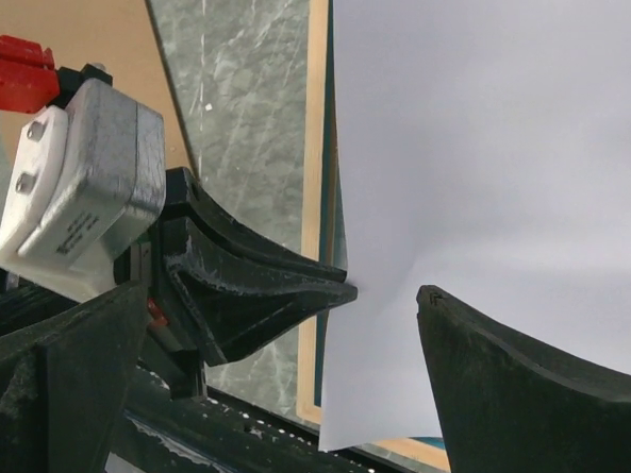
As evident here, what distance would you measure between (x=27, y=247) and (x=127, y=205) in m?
0.030

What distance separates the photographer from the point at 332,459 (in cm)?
36.8

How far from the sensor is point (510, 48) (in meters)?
0.270

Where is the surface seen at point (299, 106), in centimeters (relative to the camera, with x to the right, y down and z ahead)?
(-1.2, -9.7, 34.6)

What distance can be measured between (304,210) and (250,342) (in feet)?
0.402

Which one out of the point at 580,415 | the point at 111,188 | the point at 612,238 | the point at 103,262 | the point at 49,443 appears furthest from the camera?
the point at 612,238

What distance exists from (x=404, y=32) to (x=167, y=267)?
0.228 m

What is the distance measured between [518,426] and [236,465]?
15.75 inches

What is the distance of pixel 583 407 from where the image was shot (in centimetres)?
6.3

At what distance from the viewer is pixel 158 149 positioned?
129mm

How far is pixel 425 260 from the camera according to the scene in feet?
1.022

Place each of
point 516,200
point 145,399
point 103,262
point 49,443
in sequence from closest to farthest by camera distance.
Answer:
1. point 49,443
2. point 103,262
3. point 516,200
4. point 145,399

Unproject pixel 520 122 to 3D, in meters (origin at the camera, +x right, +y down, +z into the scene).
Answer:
(0.119, -0.066, 0.272)

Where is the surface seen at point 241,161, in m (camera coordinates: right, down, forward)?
(-0.062, -0.063, 0.381)

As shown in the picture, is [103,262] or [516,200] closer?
[103,262]

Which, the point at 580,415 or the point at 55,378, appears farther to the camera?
the point at 55,378

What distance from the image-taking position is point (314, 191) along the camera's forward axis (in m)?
0.327

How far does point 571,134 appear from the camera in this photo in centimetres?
26.0

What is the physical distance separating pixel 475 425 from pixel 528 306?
20.3 cm

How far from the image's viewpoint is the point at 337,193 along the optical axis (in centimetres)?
33.7

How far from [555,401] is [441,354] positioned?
0.056m

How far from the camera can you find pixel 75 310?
4.36 inches
